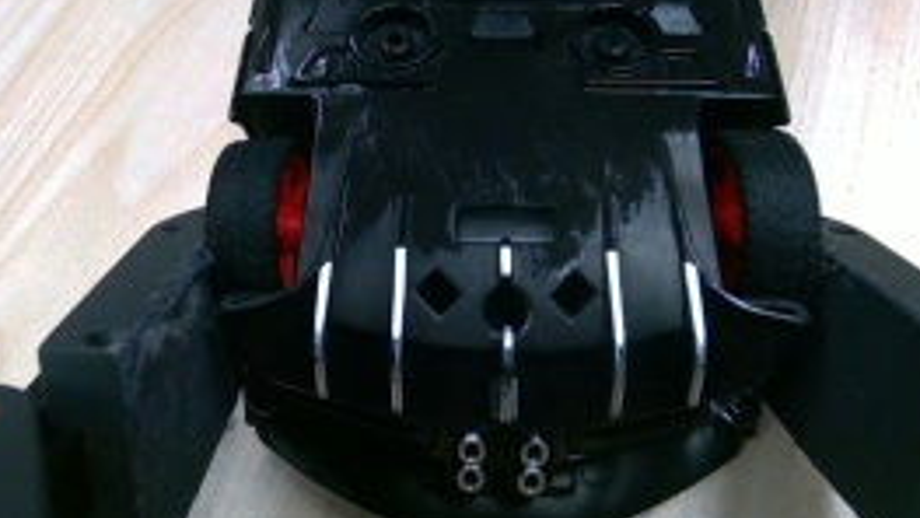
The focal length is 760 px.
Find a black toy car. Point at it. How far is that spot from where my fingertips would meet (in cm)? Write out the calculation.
Where the fingertips would meet: pixel (495, 253), depth ≈ 11.4 cm
Black toy car: pixel (515, 222), depth ≈ 7.4 cm
Ahead = object depth − fingertip depth = 7.4 − 11.4 = -4.0 cm
Right of the fingertips ≈ -0.1 cm
Down from the fingertips ≈ -0.6 cm
Straight-line distance = √(ahead² + right² + down²) = √((-4.0)² + (-0.1)² + (-0.6)²) = 4.0 cm
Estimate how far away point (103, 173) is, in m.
0.140
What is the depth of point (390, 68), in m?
0.084
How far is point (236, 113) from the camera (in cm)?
8.6
